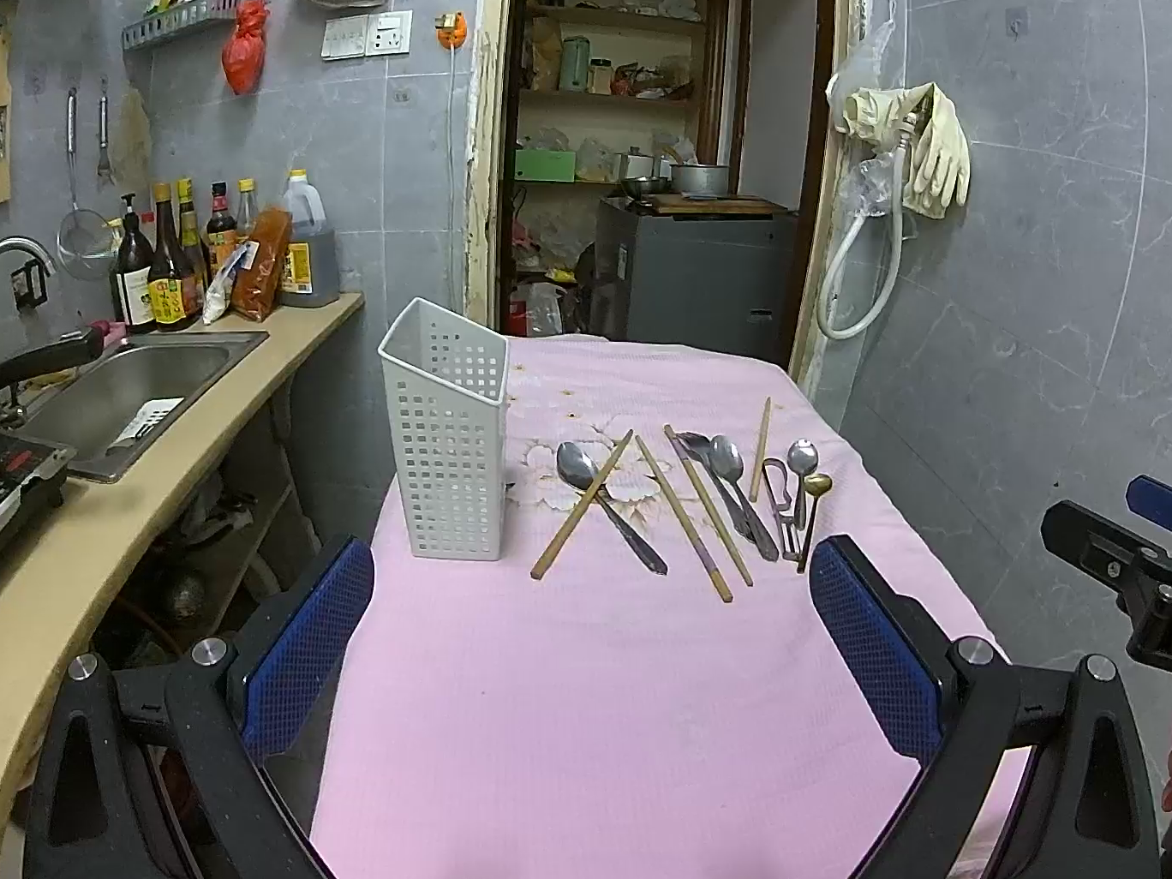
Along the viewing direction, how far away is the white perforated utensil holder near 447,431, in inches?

about 12.8 in

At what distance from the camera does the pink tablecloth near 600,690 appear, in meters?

about 0.283 m

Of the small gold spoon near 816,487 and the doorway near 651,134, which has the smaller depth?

the small gold spoon

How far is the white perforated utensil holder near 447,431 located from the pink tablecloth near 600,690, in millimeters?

about 189 mm

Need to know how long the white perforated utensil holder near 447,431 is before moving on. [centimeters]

about 19.5 cm

